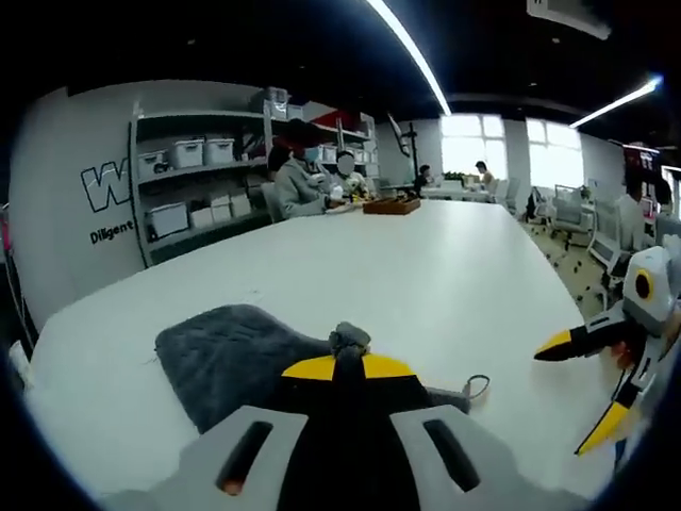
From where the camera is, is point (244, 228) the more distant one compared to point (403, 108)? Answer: no
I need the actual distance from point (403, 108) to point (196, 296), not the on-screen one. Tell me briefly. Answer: Best guess: 6.51 m.
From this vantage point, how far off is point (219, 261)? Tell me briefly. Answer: About 0.63 m from the camera.
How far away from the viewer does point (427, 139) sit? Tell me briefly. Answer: Around 5.39 m.
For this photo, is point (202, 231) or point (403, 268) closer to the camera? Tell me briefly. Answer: I'd say point (403, 268).
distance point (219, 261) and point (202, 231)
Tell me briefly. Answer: That's roughly 1.51 m.
